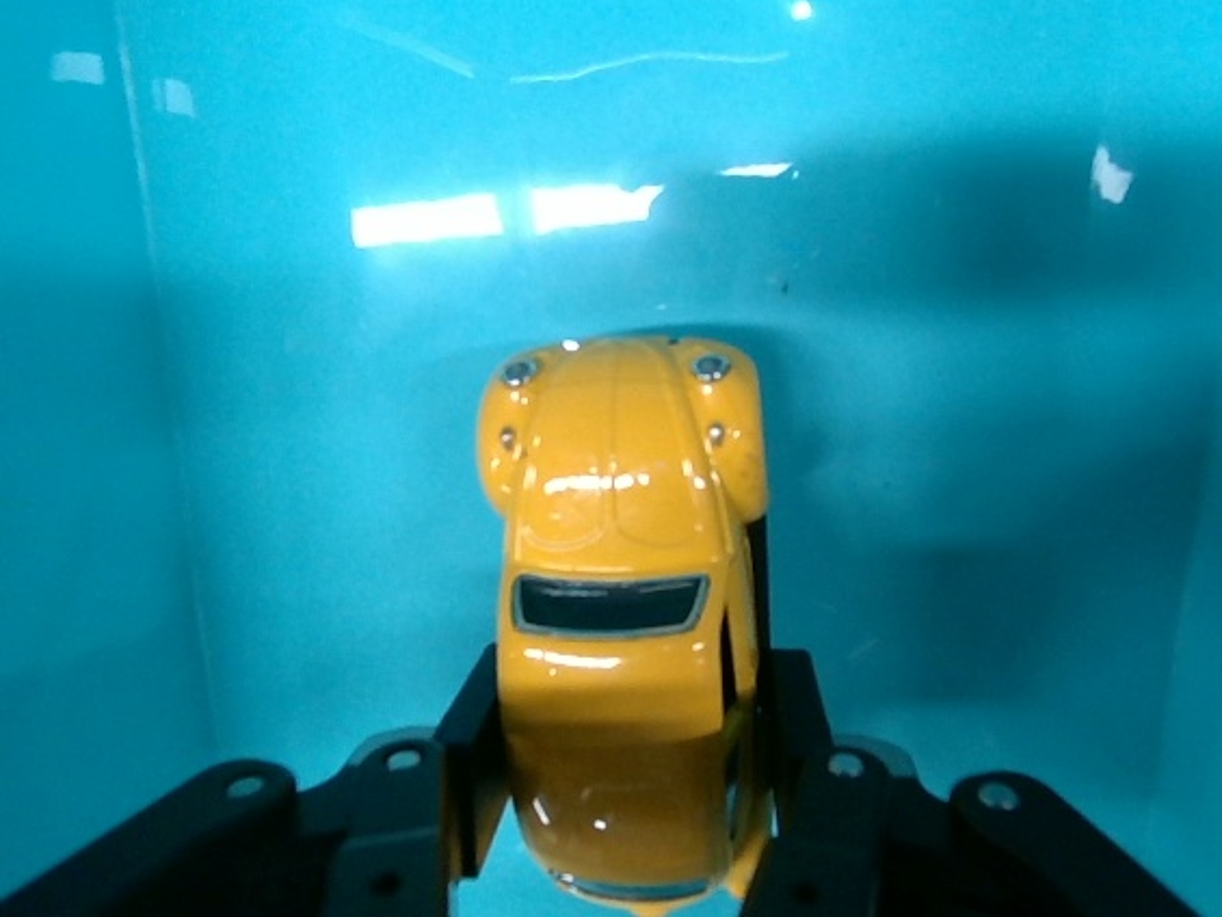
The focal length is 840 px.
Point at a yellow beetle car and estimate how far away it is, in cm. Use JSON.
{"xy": [621, 442], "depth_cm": 13.3}
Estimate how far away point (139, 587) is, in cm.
17.9
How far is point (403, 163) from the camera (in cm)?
16.6
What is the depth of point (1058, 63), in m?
0.155
